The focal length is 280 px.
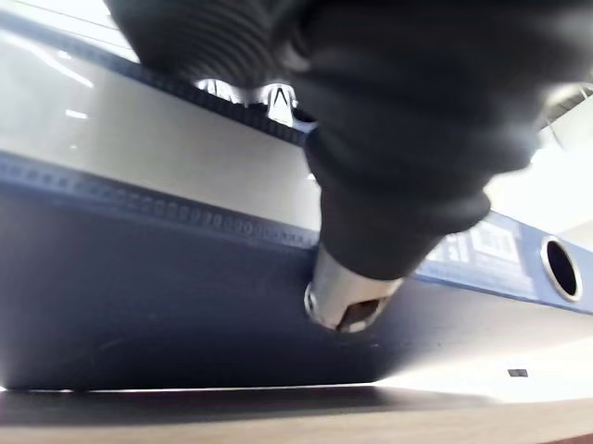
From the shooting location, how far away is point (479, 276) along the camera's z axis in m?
0.116

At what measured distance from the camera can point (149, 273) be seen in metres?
0.067

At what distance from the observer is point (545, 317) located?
0.135 metres

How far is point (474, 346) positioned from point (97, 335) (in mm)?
192

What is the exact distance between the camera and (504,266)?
0.121 meters

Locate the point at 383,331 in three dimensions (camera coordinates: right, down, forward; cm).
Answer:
(4.0, 5.1, 14.0)

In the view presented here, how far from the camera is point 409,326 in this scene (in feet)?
0.466

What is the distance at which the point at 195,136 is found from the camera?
0.198ft

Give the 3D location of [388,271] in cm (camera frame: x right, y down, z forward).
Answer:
(2.0, 1.0, 6.7)

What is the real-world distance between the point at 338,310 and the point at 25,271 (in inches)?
3.22

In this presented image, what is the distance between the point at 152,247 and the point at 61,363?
131mm

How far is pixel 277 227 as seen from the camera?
0.062 metres

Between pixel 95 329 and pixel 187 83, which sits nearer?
pixel 187 83

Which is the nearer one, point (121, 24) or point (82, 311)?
point (121, 24)

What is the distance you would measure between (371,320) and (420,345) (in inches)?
3.92

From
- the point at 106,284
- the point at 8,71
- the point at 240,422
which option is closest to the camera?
the point at 8,71

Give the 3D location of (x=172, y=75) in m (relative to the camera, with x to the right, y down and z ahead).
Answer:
(-0.029, -0.035, 0.062)

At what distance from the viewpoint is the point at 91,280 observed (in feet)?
0.227

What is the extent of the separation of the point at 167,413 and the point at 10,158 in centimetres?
16.5

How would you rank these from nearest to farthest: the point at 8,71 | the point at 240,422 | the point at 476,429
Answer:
the point at 8,71, the point at 240,422, the point at 476,429

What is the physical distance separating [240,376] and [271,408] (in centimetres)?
3.1

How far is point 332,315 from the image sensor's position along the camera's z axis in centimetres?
8.2
